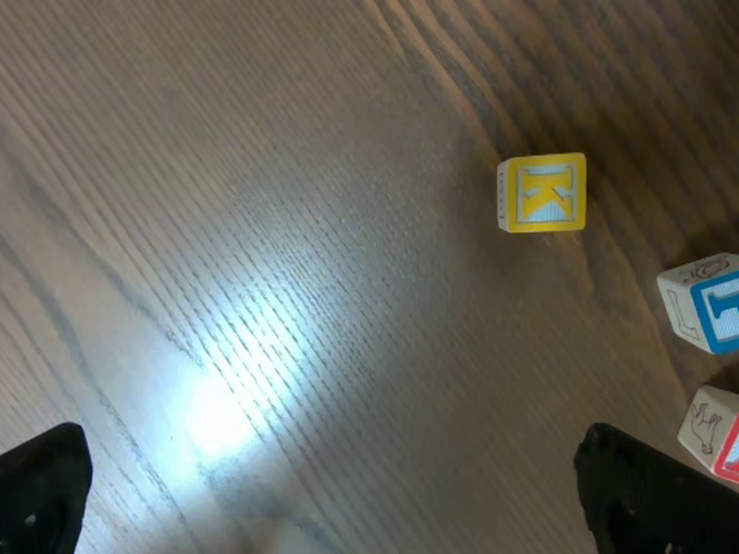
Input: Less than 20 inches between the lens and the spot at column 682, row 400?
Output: yes
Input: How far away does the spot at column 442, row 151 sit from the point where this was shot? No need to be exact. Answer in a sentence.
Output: Measured from the camera, the spot at column 442, row 151 is 9 inches away.
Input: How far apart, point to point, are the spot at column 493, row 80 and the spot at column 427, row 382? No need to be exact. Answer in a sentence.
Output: The actual distance between the spot at column 493, row 80 and the spot at column 427, row 382 is close to 6 inches.
